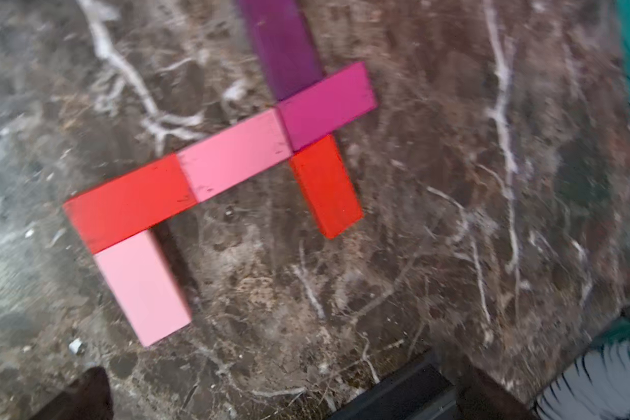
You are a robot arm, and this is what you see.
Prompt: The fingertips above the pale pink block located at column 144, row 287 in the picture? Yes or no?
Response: No.

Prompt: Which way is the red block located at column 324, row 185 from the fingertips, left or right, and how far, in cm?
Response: About 2.6 centimeters right.

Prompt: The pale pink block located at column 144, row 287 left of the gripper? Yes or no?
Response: yes

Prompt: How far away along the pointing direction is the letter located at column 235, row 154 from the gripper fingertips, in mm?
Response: Looks like 120 millimeters.

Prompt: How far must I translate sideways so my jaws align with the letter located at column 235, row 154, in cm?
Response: Roughly 2.8 centimeters left for the letter located at column 235, row 154.

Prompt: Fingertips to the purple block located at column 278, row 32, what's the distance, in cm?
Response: About 16.3 centimeters from the purple block located at column 278, row 32.

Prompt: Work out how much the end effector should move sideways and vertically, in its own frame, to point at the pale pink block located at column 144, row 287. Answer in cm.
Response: To center the pale pink block located at column 144, row 287 on the tool axis, the gripper moves 7.9 centimeters left and 4.6 centimeters down.

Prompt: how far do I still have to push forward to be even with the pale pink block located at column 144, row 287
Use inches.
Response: 3.4 inches from the fingertips.

